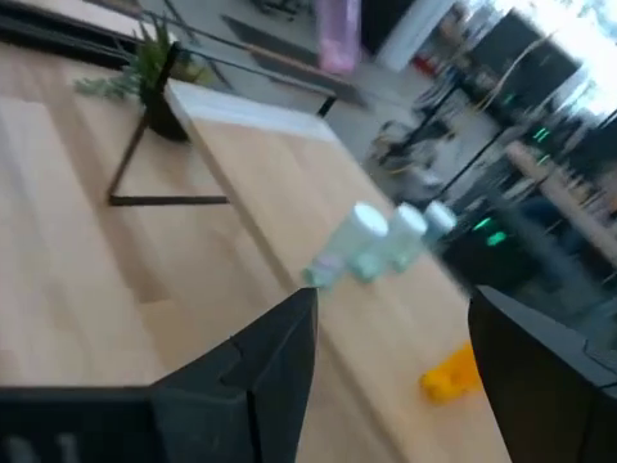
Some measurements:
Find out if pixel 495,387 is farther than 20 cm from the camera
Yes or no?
No

